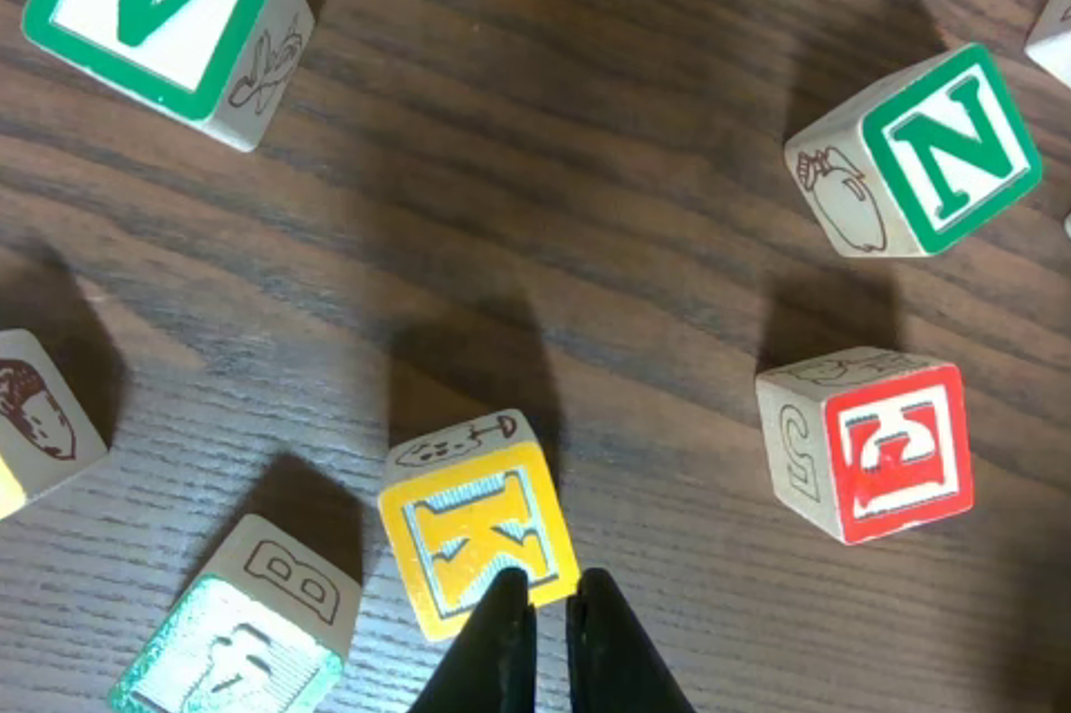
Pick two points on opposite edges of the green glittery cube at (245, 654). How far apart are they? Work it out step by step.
Physical span ≈ 3.0 cm
Endpoints: (178, 604), (315, 707)
Span in pixels = √((315 - 178)² + (707 - 604)²) = 171 px
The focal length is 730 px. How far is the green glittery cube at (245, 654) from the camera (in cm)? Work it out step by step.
Distance from the camera = focal length × physical span / span in pixels = 730 × 3.0 / 171 = 12.8 cm
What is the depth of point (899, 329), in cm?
16.8
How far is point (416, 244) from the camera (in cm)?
15.0
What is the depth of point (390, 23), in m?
0.14
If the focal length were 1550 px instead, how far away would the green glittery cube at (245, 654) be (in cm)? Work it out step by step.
Distance from the camera = focal length × physical span / span in pixels = 1550 × 3.0 / 171 = 27.2 cm
